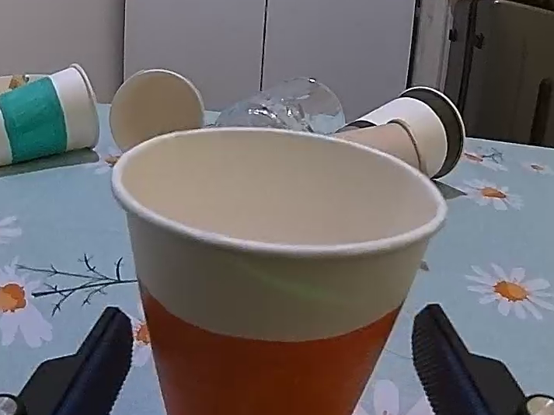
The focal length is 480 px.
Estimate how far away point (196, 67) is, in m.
1.629
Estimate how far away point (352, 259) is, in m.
0.081
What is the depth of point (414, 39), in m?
1.542
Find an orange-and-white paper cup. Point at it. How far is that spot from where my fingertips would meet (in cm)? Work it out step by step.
Where the fingertips would meet: pixel (272, 326), depth ≈ 12.9 cm
Orange-and-white paper cup: pixel (275, 332), depth ≈ 8.8 cm
Ahead = object depth - fingertip depth = 8.8 - 12.9 = -4.1 cm
Right of the fingertips ≈ 0.0 cm
Down from the fingertips ≈ -1.0 cm
Straight-line distance = sqrt(ahead^2 + right^2 + down^2) = sqrt((-4.1)^2 + 0.0^2 + (-1.0)^2) = 4.2 cm
